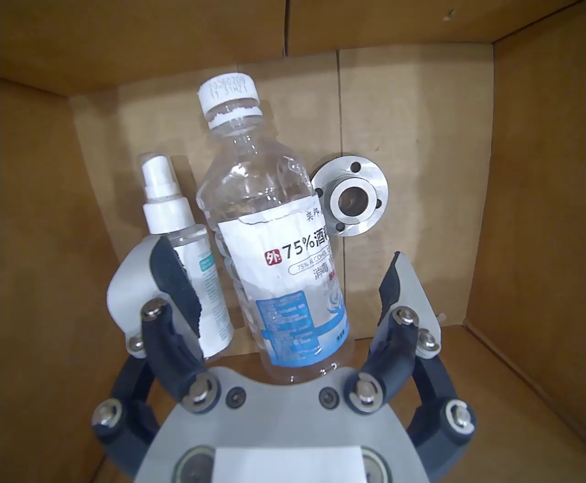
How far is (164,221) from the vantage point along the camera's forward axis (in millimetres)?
157

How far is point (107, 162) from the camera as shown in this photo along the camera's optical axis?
179mm

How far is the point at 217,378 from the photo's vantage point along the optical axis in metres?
0.062

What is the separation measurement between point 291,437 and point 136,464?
0.045 meters

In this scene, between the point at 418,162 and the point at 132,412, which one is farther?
the point at 418,162

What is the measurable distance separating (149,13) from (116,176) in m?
0.129

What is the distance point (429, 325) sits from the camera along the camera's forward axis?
0.279 feet

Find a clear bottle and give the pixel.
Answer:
(256,191)

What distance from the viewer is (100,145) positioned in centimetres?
17.4

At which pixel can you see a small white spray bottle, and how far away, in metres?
(170, 205), 0.157 metres

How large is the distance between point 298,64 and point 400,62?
8.1cm

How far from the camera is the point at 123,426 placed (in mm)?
60

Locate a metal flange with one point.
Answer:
[350,196]

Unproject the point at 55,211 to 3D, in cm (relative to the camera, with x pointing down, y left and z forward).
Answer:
(-2.4, 17.3, 15.3)

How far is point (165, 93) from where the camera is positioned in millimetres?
166

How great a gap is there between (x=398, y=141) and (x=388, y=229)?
75mm

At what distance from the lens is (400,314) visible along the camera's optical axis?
0.083 meters

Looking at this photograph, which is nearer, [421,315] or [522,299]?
[421,315]

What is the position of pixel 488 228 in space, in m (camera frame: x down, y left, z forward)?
(-0.015, -0.191, 0.196)

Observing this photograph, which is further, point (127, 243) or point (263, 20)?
point (127, 243)
